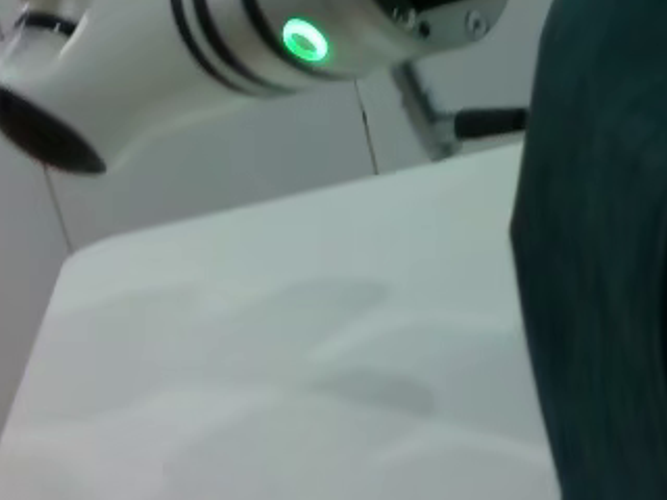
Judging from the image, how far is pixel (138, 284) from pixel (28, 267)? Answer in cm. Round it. 74 centimetres
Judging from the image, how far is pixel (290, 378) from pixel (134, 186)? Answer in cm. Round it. 84 centimetres
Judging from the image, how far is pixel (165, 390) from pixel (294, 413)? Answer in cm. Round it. 7 centimetres
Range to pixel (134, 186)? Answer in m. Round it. 1.36 metres
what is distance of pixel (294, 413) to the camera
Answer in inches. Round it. 21 inches
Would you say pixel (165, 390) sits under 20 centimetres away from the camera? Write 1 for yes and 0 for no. 0
